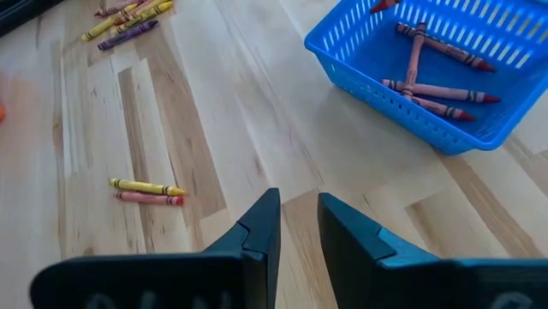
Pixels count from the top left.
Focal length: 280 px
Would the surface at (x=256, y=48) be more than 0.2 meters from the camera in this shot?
yes
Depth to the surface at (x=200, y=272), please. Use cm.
~3.6 centimeters
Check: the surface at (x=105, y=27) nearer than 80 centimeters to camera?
yes
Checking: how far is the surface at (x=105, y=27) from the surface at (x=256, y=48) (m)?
~0.247 meters
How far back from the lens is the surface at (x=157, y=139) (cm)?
~30.2 centimeters
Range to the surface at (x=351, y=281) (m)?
~0.073 meters
